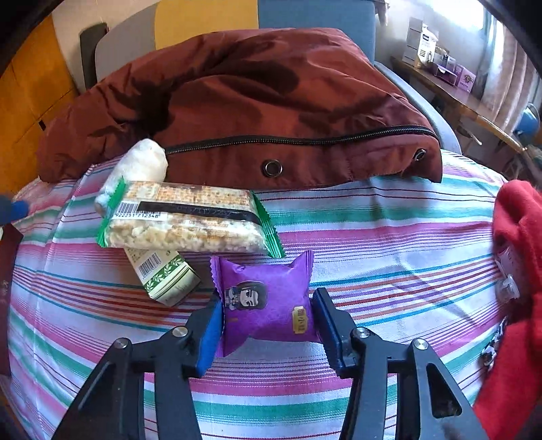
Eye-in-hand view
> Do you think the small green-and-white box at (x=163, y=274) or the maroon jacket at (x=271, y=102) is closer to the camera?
the small green-and-white box
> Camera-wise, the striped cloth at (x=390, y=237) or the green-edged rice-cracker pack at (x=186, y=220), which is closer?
the green-edged rice-cracker pack
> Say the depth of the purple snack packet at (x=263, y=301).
3.9 inches
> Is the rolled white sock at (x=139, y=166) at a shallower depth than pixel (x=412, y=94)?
yes
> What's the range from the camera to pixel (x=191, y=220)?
4.2 inches
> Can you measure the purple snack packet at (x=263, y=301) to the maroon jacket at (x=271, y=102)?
5.9 inches
